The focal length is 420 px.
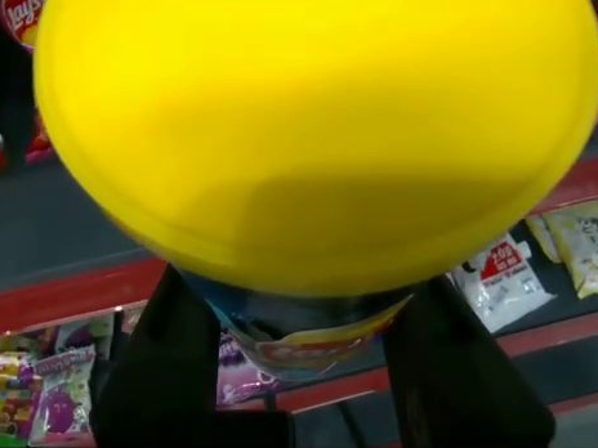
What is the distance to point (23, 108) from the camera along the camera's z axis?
0.477m

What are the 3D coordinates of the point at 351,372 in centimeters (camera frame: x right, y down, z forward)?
(8.3, 24.0, 67.7)

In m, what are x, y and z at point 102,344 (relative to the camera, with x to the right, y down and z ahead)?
(-0.353, 0.217, 0.719)

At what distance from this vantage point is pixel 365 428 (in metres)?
1.001

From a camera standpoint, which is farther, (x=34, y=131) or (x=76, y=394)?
(x=76, y=394)

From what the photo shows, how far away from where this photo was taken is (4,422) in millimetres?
627

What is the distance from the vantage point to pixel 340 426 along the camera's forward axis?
1006mm

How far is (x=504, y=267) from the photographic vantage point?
2.451 ft

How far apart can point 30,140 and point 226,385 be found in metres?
0.453

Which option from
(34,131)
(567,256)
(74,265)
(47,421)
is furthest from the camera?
(567,256)

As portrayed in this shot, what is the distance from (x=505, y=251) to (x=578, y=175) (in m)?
0.421

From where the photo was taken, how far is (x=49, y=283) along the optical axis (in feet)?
1.024

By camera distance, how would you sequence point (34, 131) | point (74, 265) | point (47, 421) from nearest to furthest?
point (74, 265)
point (34, 131)
point (47, 421)

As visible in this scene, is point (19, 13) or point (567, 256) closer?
point (19, 13)

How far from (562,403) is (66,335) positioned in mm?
1107

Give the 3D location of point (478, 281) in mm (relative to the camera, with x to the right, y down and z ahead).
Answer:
(304, 98, 736)

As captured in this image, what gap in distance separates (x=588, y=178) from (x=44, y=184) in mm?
496

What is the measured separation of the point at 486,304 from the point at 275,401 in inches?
15.19

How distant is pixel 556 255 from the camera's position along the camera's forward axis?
792 mm

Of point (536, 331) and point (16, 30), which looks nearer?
point (16, 30)

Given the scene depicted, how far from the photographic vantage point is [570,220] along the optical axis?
0.815 m

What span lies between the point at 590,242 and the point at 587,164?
1.686 ft

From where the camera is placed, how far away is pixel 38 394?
25.78 inches
